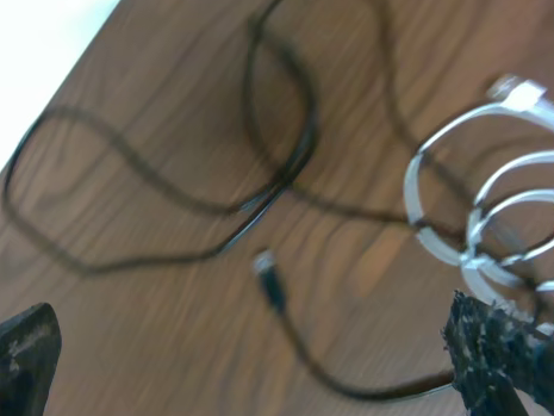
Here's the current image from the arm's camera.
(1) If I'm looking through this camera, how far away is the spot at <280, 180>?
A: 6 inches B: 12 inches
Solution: B
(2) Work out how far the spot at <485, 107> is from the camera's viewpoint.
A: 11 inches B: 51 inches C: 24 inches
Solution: A
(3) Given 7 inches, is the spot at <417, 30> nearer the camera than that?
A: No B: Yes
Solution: A
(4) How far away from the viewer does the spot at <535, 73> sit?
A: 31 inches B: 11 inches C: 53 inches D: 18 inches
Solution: B
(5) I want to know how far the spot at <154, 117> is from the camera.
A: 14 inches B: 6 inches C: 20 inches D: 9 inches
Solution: A
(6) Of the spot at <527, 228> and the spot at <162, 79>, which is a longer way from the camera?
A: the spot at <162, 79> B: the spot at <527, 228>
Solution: A
